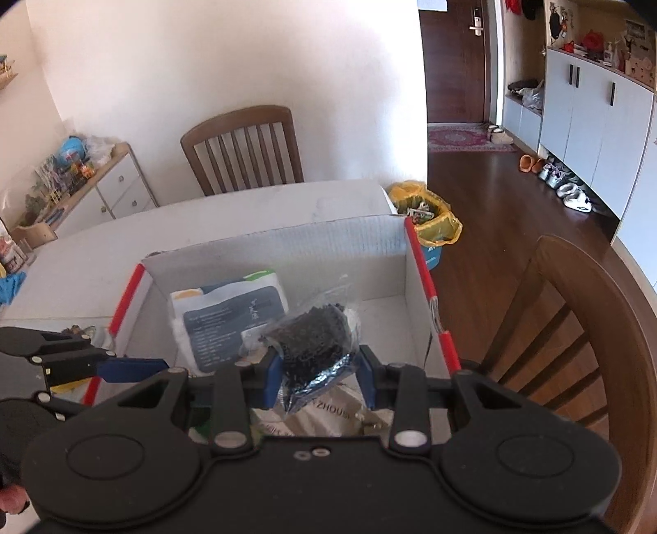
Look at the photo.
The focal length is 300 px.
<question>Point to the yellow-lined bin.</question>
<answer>[427, 213]</answer>
